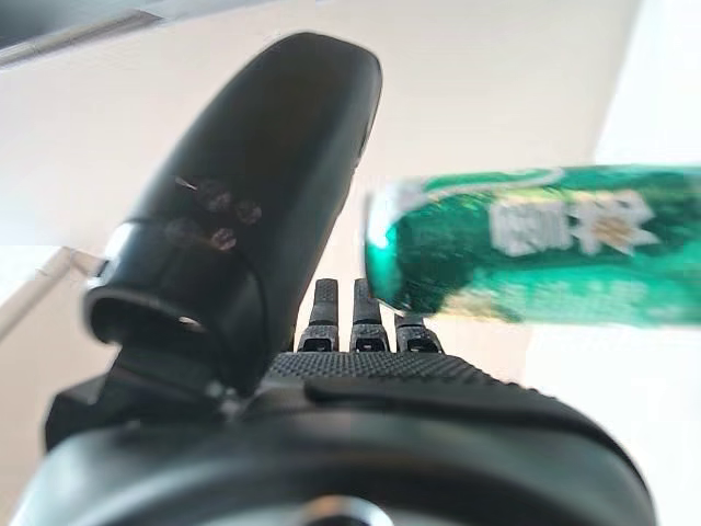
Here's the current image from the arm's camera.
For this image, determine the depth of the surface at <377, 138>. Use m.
0.311
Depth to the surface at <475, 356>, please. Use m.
0.497
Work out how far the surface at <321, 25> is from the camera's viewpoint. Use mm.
264
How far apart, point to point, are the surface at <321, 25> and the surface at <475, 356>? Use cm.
46.5
